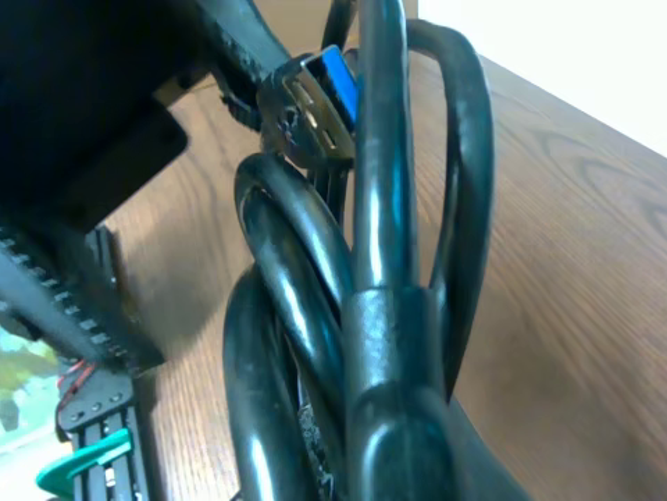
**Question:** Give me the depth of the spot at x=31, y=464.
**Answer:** 53.8 in

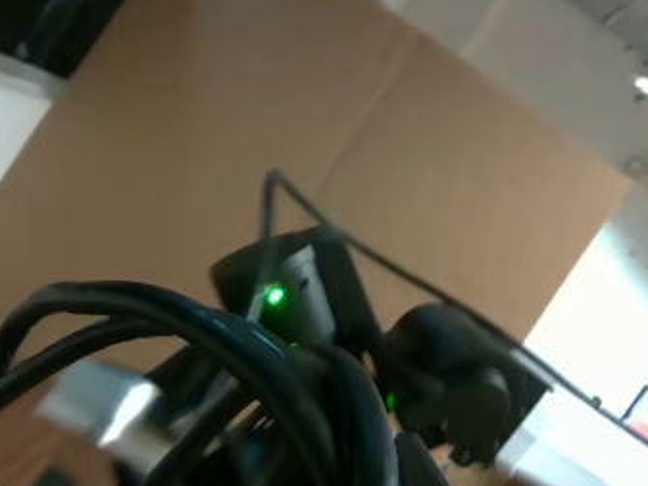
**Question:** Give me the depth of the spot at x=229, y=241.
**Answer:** 38.3 in

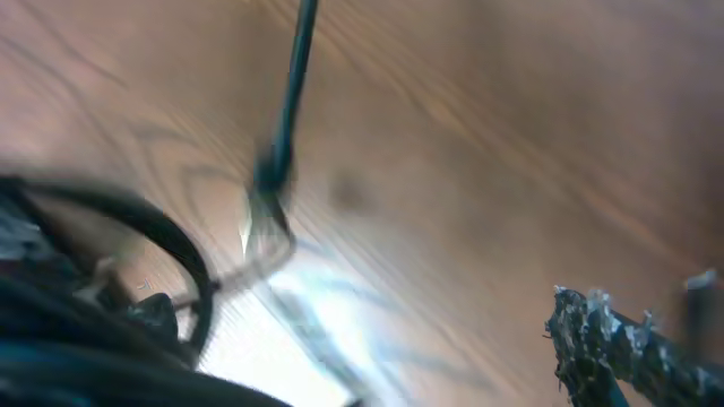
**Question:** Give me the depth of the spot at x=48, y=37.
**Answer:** 21.5 in

